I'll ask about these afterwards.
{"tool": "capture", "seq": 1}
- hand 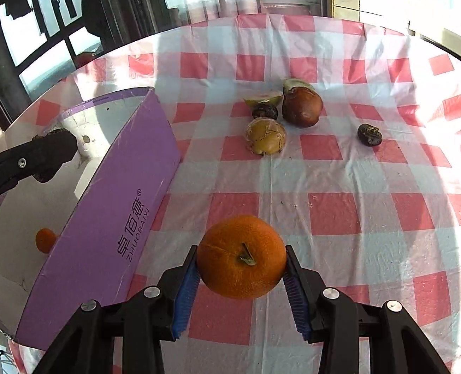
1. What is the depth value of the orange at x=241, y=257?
89 millimeters
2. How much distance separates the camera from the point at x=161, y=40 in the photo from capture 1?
336 millimeters
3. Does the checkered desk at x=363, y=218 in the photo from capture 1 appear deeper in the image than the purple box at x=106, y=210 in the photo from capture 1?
Yes
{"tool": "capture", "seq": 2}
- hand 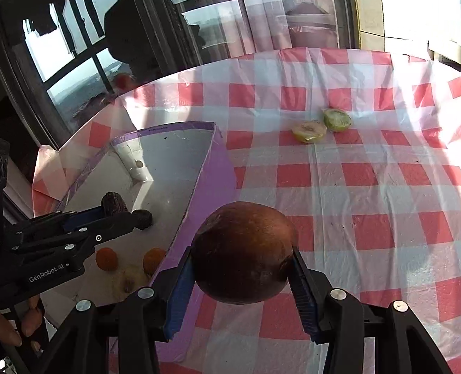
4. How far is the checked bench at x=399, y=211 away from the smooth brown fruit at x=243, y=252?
283 millimeters
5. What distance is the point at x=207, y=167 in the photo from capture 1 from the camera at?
298 millimeters
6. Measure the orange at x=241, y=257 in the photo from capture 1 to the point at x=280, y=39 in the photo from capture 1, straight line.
402 millimeters
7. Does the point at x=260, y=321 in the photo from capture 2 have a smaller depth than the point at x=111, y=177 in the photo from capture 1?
No
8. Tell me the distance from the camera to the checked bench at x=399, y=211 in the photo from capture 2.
246 millimeters
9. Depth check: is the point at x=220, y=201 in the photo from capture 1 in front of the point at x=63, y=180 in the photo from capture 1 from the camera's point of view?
Yes
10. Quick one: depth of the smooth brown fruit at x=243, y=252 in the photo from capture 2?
94 millimeters
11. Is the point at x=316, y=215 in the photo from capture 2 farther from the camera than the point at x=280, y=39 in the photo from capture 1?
No
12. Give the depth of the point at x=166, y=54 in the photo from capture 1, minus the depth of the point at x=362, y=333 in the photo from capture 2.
310 millimeters
